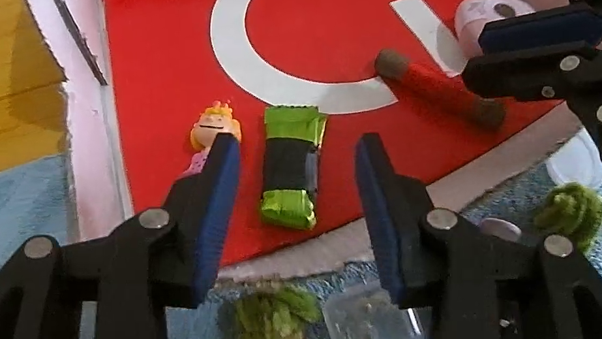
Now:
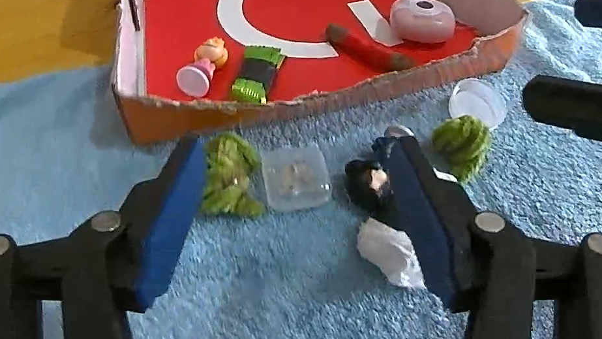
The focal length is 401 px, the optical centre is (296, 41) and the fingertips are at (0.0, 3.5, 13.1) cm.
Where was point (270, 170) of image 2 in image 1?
[337, 322]
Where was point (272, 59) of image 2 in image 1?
[309, 134]
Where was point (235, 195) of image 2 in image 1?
out of view
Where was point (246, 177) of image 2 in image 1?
out of view
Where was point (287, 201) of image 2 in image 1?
out of view
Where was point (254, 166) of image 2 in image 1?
[313, 321]
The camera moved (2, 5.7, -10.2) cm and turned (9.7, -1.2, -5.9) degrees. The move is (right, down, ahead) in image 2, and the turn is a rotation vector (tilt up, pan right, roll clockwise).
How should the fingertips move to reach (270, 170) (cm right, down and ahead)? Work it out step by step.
Same point in image 1: (337, 322)
Lens distortion: too large to triangulate
Depth ≈ 20.9 cm
Right of the camera ≈ -1.4 cm
Down from the camera ≈ 7.0 cm
From the fingertips = (right, down, depth) − fingertips = (-1.4, 7.0, 20.9) − (0.0, 3.5, 13.1) = (-1.4, 3.5, 7.8) cm
Between the fingers? no
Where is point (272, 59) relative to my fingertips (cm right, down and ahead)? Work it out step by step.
Same point in image 1: (309, 134)
Lens distortion: small
With the camera's turn undone = (309, 134) rotated by (-9.7, 1.2, 5.9) degrees = (305, 211)
Shift in y = 211 − 59 = 152 px
Pixels from centre = 211 − 41 = 170 px
Depth = (focal length × move down − pixels from centre × move ahead) / shift = (401 × 5.7 − 170 × (-10.2)) / 152 = (2285.7 − (-1734)) / 152 = 4019.7 / 152 = 26.4 cm
Right of the camera = (x − centre x) × depth / focal length = (272 − 296) × 26.4 / 401 = -1.6 cm
Down from the camera = (y − centre y) × depth / focal length = (59 − 41) × 26.4 / 401 = 1.2 cm
From the fingertips = (right, down, depth) − fingertips = (-1.6, 1.2, 26.4) − (0.0, 3.5, 13.1) = (-1.6, -2.3, 13.3) cm
Between the fingers? no
